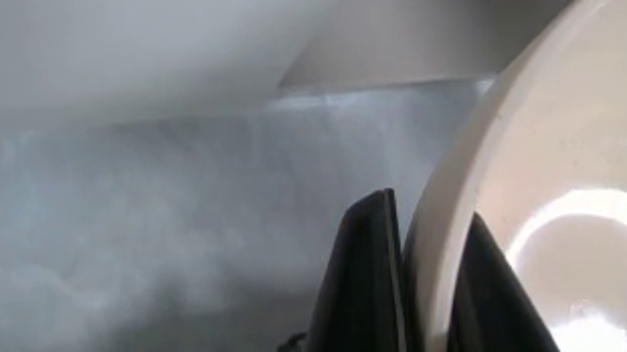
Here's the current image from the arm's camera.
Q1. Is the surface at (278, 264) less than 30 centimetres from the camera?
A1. nope

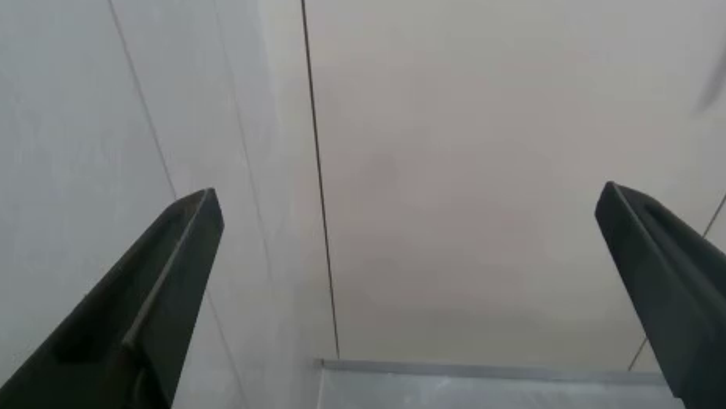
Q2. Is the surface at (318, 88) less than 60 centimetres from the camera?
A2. yep

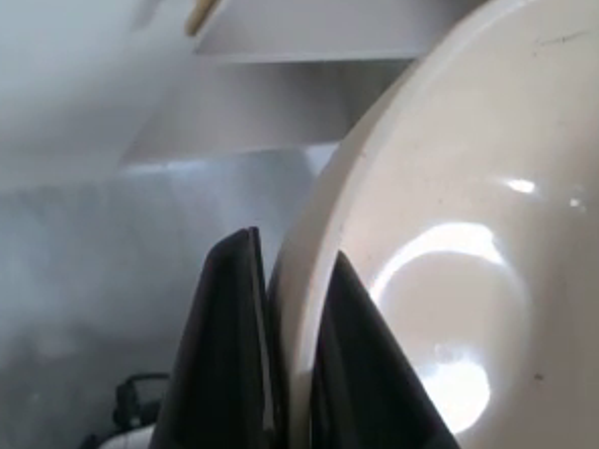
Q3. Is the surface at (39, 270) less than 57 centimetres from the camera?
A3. nope

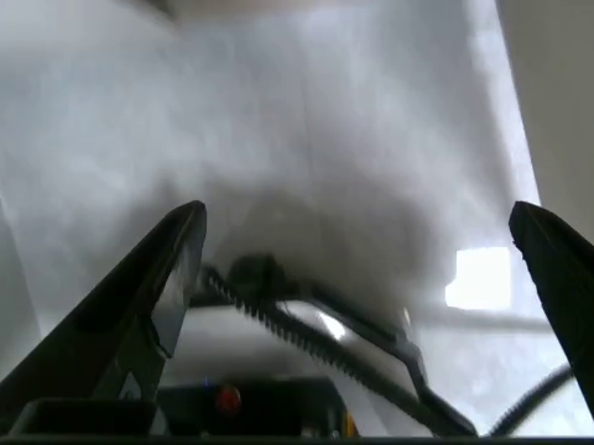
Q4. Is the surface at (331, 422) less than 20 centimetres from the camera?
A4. nope

